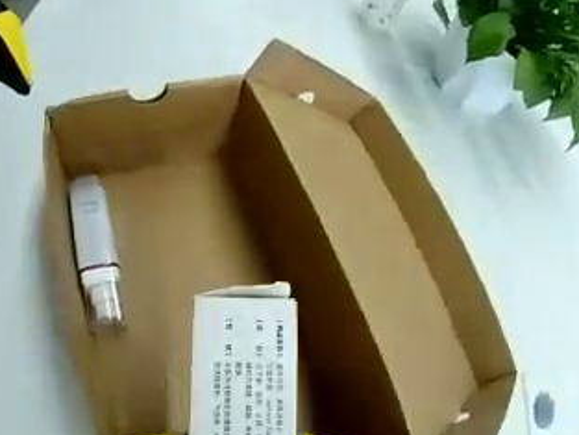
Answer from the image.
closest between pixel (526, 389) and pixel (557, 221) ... pixel (526, 389)
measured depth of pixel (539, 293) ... 40.2 cm
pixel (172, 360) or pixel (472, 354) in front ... pixel (172, 360)
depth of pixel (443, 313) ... 31.0 cm
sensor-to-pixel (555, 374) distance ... 35.0 cm
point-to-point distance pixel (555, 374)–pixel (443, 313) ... 20.6 cm
